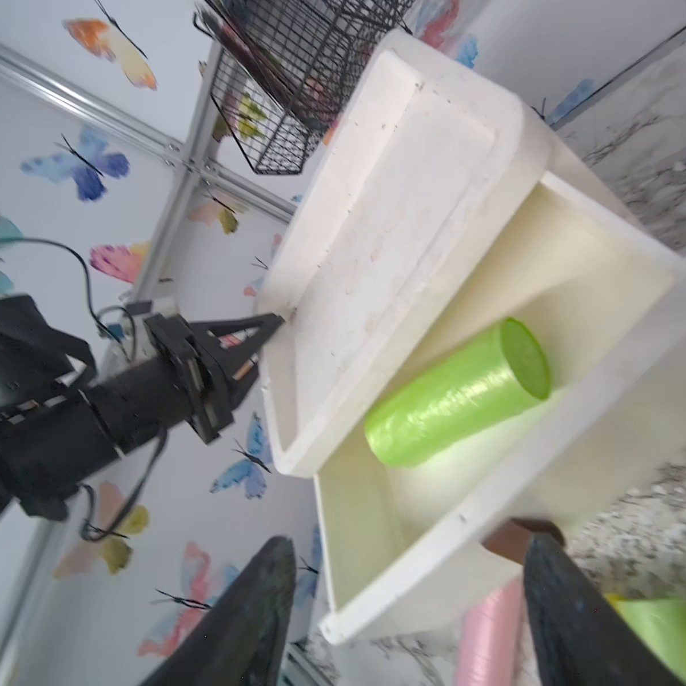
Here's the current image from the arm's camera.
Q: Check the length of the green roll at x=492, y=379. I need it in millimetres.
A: 130 millimetres
